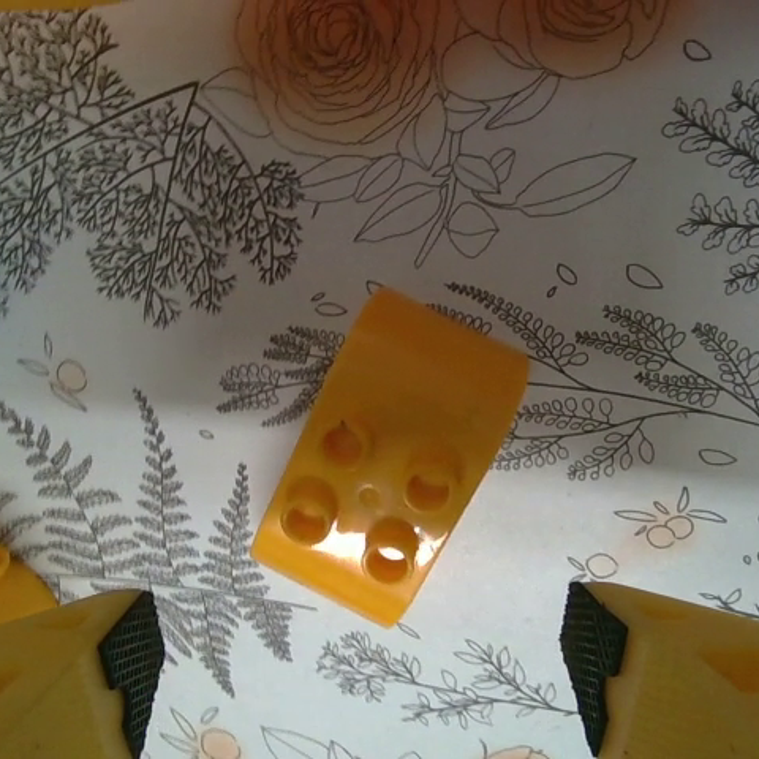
**what length is the orange brick at x=389, y=459
I need it in mm. Just the number.**
57

**Quick one: is the orange brick at x=389, y=459 under 13 millimeters wide? (yes/no)**
no

**Estimate depth: the orange brick at x=389, y=459. I need it in mm. Just the number.**
107

